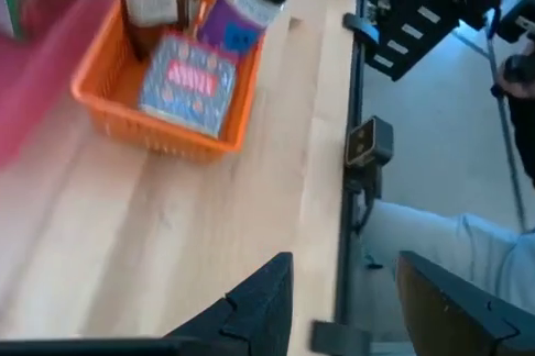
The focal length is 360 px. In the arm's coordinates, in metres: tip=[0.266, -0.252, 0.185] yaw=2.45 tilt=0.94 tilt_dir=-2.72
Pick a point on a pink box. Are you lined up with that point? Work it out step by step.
Pink box: pixel (12, 75)
Spot straight below the gripper: (188, 328)
Error right in the picture ≈ -0.155 m
Error up in the picture ≈ 0.167 m
Picture right, in the arm's axes = (cos(yaw), sin(yaw)) = (cos(2.45), sin(2.45)) = (-0.770, 0.638)
Picture up, in the arm's axes = (-sin(yaw), cos(yaw)) = (-0.638, -0.770)
Move = error right * picture right + error up * picture up = -0.155 * (-0.770, 0.638) + 0.167 * (-0.638, -0.770) = (0.013, -0.227) m
Target = tip + move = (0.266, -0.252) + (0.013, -0.227) = (0.279, -0.479) m
Length of the move = sqrt(0.013^2 + (-0.227)^2) = 0.227 m
Lined up (within 0.02 m)? 0.227 >= 0.02, so no
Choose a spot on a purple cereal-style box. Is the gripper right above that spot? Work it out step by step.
Purple cereal-style box: pixel (190, 76)
Spot straight below the gripper: (188, 328)
Error right in the picture ≈ -0.039 m
Error up in the picture ≈ 0.178 m
Picture right, in the arm's axes = (cos(yaw), sin(yaw)) = (cos(2.45), sin(2.45)) = (-0.770, 0.638)
Picture up, in the arm's axes = (-sin(yaw), cos(yaw)) = (-0.638, -0.770)
Move = error right * picture right + error up * picture up = -0.039 * (-0.770, 0.638) + 0.178 * (-0.638, -0.770) = (-0.084, -0.162) m
Target = tip + move = (0.266, -0.252) + (-0.084, -0.162) = (0.182, -0.414) m
Length of the move = sqrt((-0.084)^2 + (-0.162)^2) = 0.182 m
Lined up (within 0.02 m)? 0.182 >= 0.02, so no
